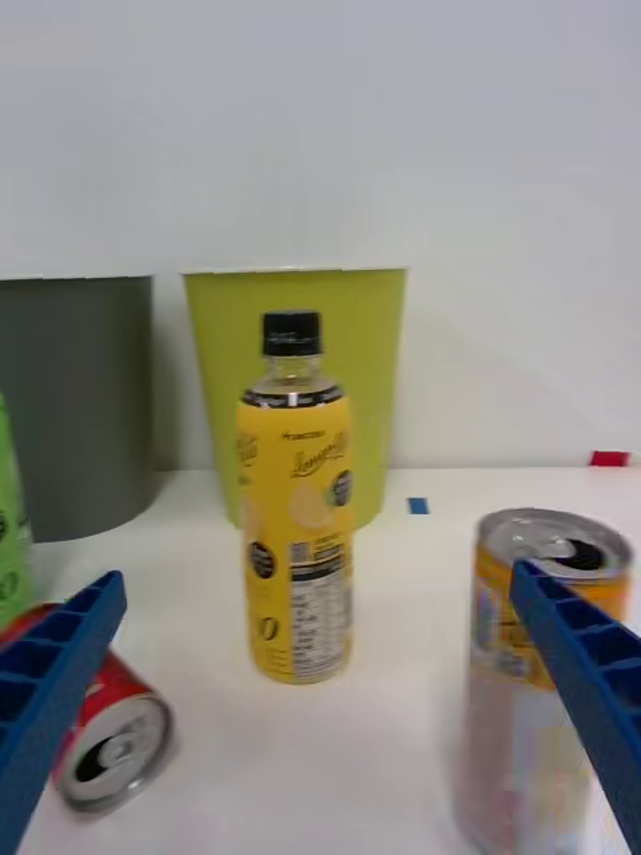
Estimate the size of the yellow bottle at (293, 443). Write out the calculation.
Physical size ≈ 20.4 cm
Edge pixels: (290, 311), (301, 681)
Apparent size = √((301 − 290)² + (681 − 311)²) = 370 px
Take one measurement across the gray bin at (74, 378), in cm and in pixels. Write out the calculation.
Physical size ≈ 22.7 cm
Edge pixels: (76, 279), (76, 537)
Apparent size = 537 − 279 = 258 px
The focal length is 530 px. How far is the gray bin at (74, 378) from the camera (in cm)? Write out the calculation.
Distance = focal length × physical size ÷ apparent size = 530 × 22.7 ÷ 258 = 46.6 cm
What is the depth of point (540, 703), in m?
0.18
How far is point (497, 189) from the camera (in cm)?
53.0
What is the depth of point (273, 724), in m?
0.27
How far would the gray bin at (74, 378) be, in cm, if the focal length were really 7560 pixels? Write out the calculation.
Distance = focal length × physical size ÷ apparent size = 7560 × 22.7 ÷ 258 = 665.2 cm
